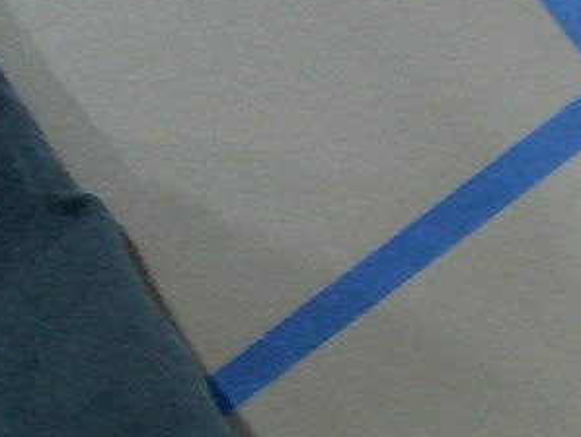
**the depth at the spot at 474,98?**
20.7 centimeters.

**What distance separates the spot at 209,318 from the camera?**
21.1 centimeters.

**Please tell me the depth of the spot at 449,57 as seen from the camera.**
20.8 centimeters.

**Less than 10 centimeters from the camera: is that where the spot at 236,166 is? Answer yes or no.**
No.

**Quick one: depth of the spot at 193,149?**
21.2 centimeters.

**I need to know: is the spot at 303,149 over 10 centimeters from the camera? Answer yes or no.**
Yes.

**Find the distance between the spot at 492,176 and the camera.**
20.6 centimeters.

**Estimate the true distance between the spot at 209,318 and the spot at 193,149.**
4.0 centimeters.

